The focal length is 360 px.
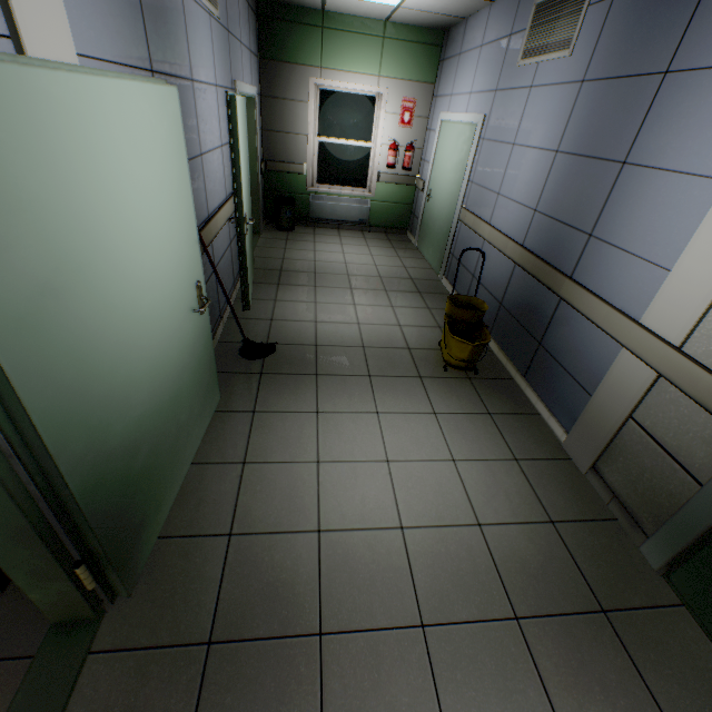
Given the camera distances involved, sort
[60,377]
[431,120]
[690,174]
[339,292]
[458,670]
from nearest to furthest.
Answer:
1. [60,377]
2. [458,670]
3. [690,174]
4. [339,292]
5. [431,120]

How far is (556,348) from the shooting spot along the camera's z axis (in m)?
3.02

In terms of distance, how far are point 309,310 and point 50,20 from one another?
3.25m

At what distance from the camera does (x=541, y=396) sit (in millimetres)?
3199

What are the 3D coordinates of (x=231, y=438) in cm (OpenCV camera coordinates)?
(-90, 60, 258)

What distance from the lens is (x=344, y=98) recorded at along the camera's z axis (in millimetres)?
6352

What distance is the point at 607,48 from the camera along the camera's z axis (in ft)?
8.50

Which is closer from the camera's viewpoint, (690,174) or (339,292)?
(690,174)

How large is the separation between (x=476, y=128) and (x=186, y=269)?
4.31 metres

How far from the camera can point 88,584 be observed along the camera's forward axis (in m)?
1.48

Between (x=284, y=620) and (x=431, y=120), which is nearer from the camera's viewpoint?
(x=284, y=620)

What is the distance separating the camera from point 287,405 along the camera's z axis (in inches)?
115

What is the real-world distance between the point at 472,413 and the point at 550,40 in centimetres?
343

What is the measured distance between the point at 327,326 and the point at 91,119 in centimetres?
297

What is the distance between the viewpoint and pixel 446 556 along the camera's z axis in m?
2.05

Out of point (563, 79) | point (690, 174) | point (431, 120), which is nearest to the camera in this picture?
point (690, 174)

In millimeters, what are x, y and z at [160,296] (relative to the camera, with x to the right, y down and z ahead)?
(-959, -292, 1749)

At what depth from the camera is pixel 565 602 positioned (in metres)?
1.91

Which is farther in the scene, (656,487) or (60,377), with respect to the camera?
(656,487)

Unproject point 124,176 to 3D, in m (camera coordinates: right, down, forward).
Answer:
(-0.90, -0.70, 1.38)

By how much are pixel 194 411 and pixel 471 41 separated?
5.91 meters

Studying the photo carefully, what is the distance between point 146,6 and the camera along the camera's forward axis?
189 centimetres

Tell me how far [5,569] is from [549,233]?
4003 mm
